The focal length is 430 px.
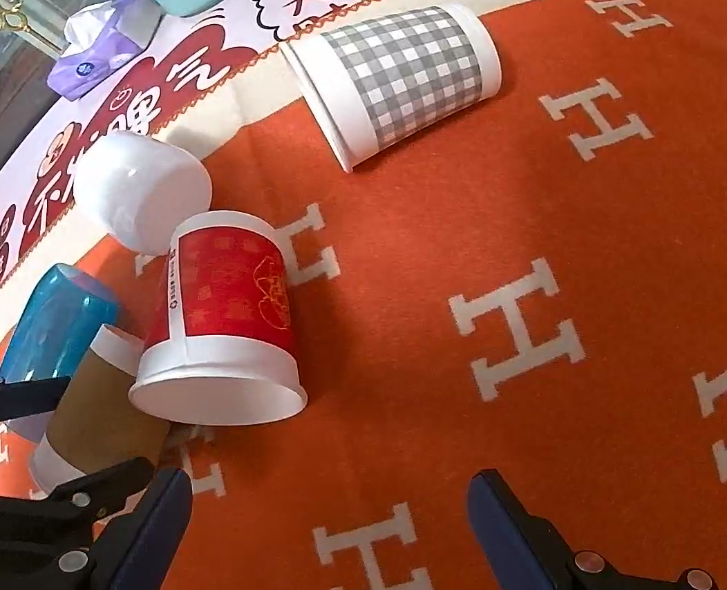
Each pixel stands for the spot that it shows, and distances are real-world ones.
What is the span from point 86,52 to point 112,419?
462 mm

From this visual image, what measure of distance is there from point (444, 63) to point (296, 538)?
0.722ft

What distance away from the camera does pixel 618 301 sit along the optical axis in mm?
154

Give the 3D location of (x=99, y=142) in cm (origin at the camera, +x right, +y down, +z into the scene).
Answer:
(-16.9, -10.9, 23.0)

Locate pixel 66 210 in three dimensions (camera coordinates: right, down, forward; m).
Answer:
(-0.277, -0.094, 0.329)

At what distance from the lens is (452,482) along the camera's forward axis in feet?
0.504

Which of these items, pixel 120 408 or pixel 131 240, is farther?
pixel 131 240

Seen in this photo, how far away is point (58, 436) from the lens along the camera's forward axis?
15.6cm

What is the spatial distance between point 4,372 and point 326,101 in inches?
9.82

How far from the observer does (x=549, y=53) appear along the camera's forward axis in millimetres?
202

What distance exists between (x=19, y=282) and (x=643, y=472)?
514mm

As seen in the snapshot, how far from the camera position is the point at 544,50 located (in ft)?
0.670

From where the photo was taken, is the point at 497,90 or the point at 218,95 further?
the point at 218,95

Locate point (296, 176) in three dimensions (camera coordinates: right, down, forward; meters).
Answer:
(-0.036, -0.067, 0.230)

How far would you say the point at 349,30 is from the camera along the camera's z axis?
162 millimetres

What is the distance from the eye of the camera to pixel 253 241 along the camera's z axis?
172 mm

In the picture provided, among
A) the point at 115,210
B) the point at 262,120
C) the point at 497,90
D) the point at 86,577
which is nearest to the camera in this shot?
the point at 86,577

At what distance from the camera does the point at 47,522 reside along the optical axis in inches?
3.94

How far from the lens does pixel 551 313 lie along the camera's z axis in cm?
16.2

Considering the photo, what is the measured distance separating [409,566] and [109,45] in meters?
0.556

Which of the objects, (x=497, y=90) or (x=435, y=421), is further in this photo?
(x=497, y=90)

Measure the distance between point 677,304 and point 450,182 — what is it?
0.117 meters

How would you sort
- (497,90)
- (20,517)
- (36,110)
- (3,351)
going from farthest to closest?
(36,110)
(3,351)
(497,90)
(20,517)
